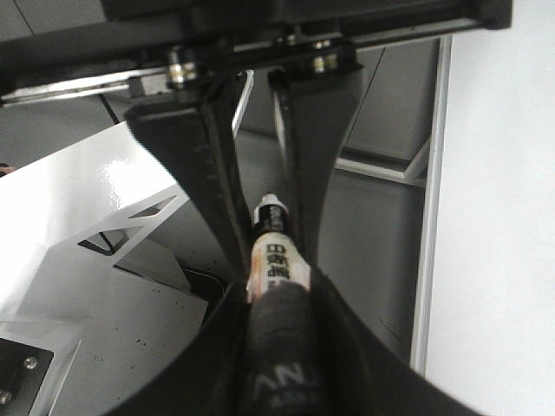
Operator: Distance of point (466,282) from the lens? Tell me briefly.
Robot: It's about 419 mm away.
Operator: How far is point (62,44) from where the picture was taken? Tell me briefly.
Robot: Roughly 106 mm from the viewpoint.
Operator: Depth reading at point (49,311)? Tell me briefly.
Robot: Point (49,311) sits about 452 mm away.
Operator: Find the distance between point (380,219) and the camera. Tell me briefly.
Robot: 1191 mm or so.
